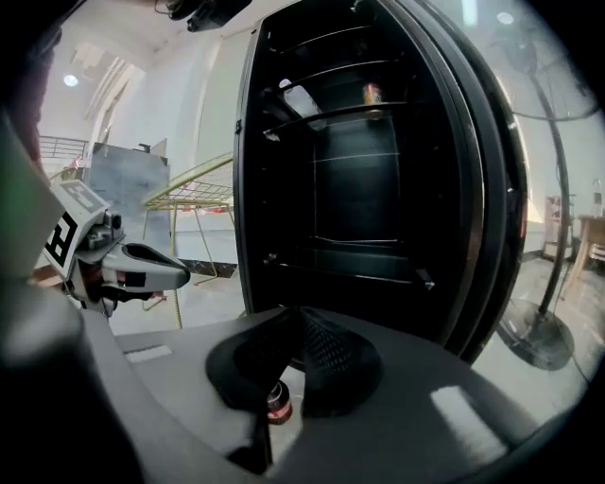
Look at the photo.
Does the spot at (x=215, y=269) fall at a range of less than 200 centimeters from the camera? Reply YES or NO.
YES.
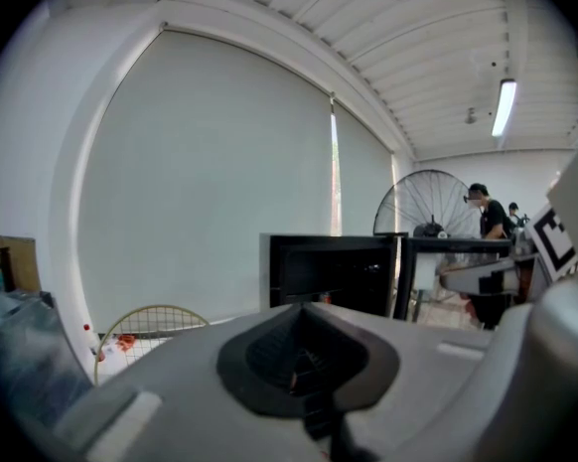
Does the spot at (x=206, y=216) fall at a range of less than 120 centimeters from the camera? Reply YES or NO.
YES.
